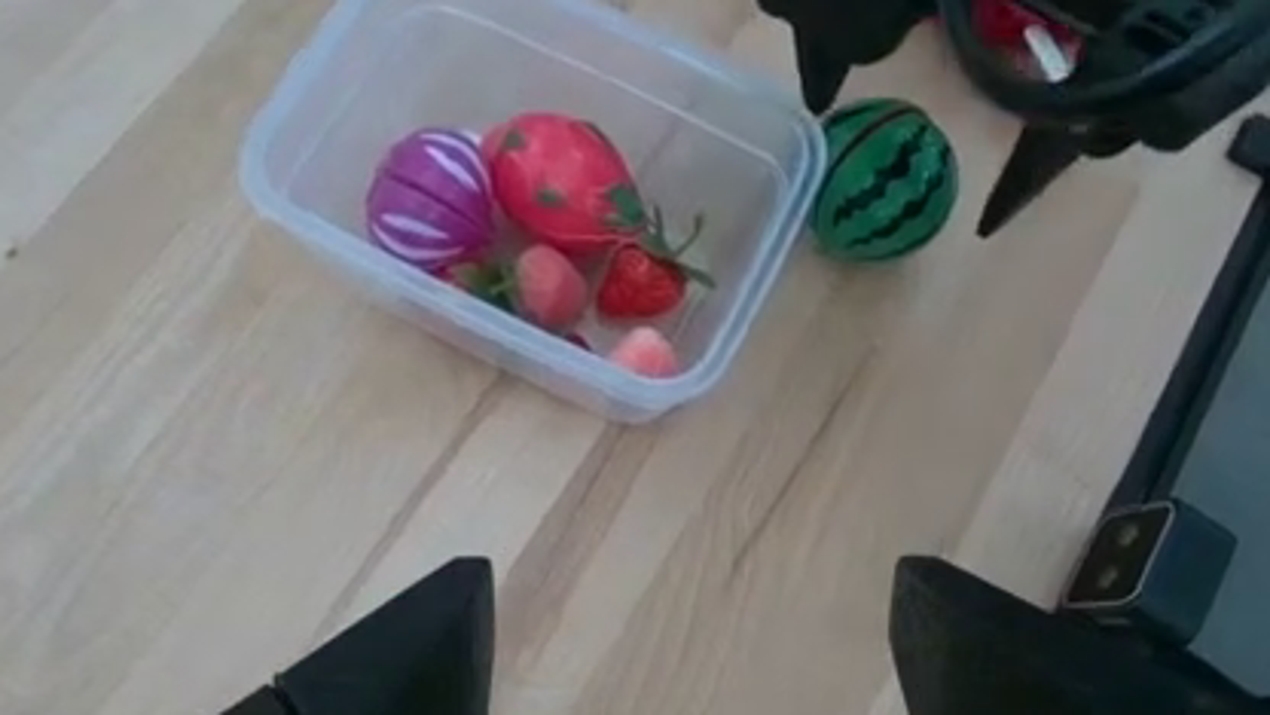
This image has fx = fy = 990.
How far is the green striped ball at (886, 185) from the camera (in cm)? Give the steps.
Real size ≈ 5.9 cm
Opposite edges: (877, 261), (898, 100)
Size in the image = sqrt((898 - 877)^2 + (261 - 100)^2) = 162 px
Depth = focal length * real size / size in the image = 990 * 5.9 / 162 = 36.1 cm
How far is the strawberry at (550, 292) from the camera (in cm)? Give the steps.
Real size ≈ 3.1 cm
Opposite edges: (518, 261), (577, 319)
Size in the image = sqrt((577 - 518)^2 + (319 - 261)^2) = 83 px
Depth = focal length * real size / size in the image = 990 * 3.1 / 83 = 37.0 cm
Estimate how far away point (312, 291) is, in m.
0.39
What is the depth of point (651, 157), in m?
0.38
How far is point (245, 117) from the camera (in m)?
0.41
